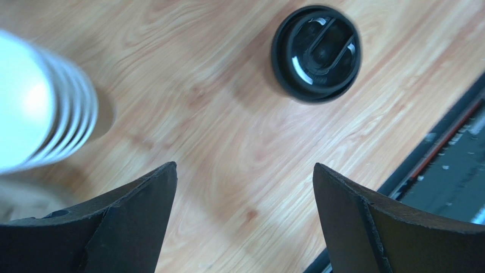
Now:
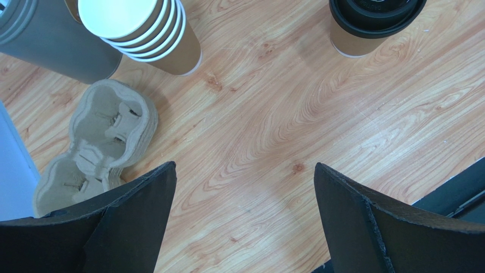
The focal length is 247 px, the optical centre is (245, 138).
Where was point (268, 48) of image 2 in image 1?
[199, 92]
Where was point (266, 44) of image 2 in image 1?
[196, 87]
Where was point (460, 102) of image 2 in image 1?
[376, 129]
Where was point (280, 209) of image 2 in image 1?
[242, 256]
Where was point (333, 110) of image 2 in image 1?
[276, 151]
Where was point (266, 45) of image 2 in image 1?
[195, 89]
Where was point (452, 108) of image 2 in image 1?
[372, 134]
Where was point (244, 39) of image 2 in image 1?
[167, 83]
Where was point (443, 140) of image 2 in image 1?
[367, 163]
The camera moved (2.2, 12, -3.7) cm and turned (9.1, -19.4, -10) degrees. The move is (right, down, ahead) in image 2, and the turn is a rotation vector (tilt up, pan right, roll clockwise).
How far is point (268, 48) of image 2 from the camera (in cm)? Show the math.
In image 1: (199, 92)
Lens distortion: small
With the camera's turn undone = (199, 92) rotated by (-9.1, 19.4, 10) degrees = (288, 132)
Disparity in y = 132 - 48 = 84 px
Pixels from centre = 132 - 138 = -6 px
Depth = (focal length × move down - pixels from centre × move ahead) / disparity = (247 × 12 - (-6) × (-3.7)) / 84 = (2964 - 22.2) / 84 = 2941.8 / 84 = 35.0 cm
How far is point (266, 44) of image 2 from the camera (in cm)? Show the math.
In image 1: (196, 87)
Lens distortion: small
With the camera's turn undone = (196, 87) rotated by (-9.1, 19.4, 10) degrees = (286, 127)
Disparity in y = 127 - 44 = 83 px
Pixels from centre = 127 - 138 = -11 px
Depth = (focal length × move down - pixels from centre × move ahead) / disparity = (247 × 12 - (-11) × (-3.7)) / 83 = (2964 - 40.7) / 83 = 2923.3 / 83 = 35.2 cm
